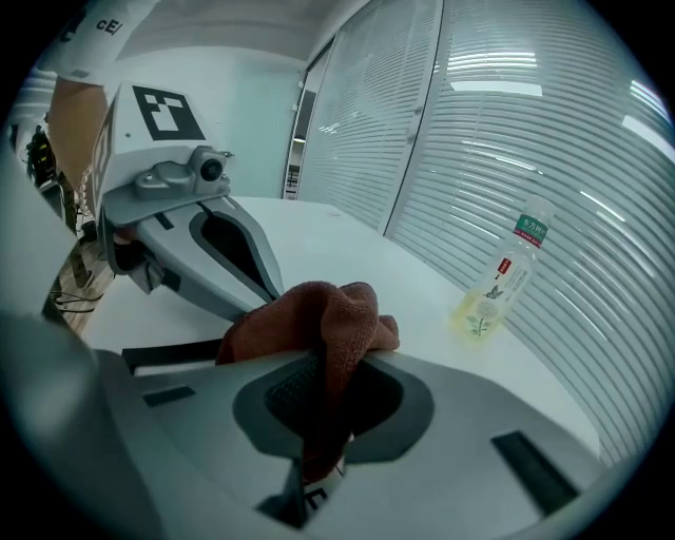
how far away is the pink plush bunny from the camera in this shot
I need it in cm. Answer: no pink plush bunny in view
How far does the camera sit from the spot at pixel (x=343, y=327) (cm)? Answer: 6.8 centimeters
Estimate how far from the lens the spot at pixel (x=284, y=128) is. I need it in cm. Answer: 148.4 centimeters
